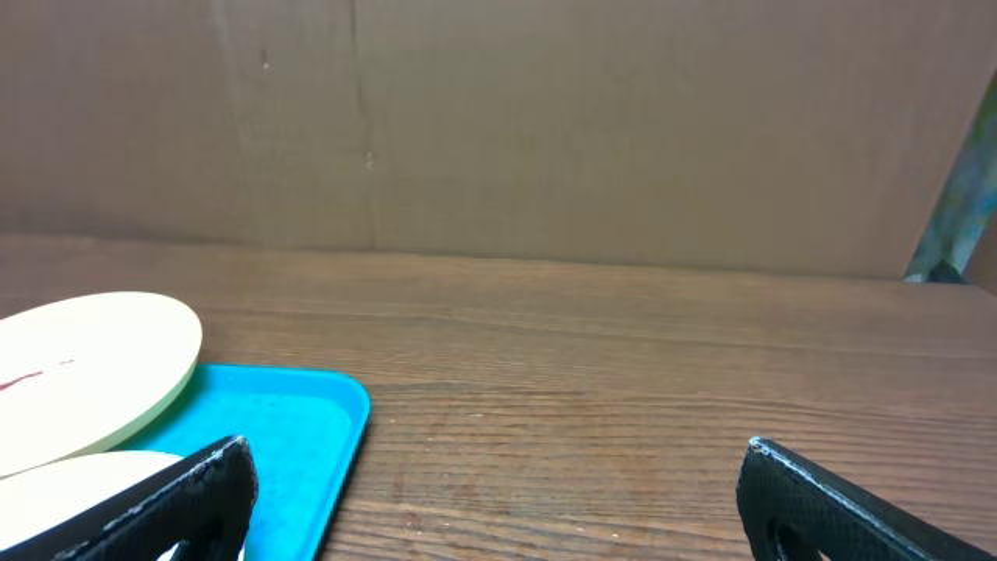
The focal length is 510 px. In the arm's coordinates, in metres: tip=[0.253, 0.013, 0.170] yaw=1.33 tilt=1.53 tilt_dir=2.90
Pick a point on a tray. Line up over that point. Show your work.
Tray: at (299, 410)
Going straight down, the gripper lands: below the picture
Error right in the picture ≈ -0.138 m
Error up in the picture ≈ 0.215 m
Picture right, in the arm's axes = (cos(yaw), sin(yaw)) = (cos(1.33), sin(1.33)) = (0.238, 0.971)
Picture up, in the arm's axes = (-sin(yaw), cos(yaw)) = (-0.971, 0.238)
Move = error right · picture right + error up · picture up = -0.138 · (0.238, 0.971) + 0.215 · (-0.971, 0.238) = (-0.242, -0.083) m
Goal = tip + move = (0.253, 0.013) + (-0.242, -0.083) = (0.011, -0.070) m
Distance to move = √((-0.242)² + (-0.083)²) = 0.256 m
Already lined up (within 0.02 m)? 0.256 ≥ 0.02, so no
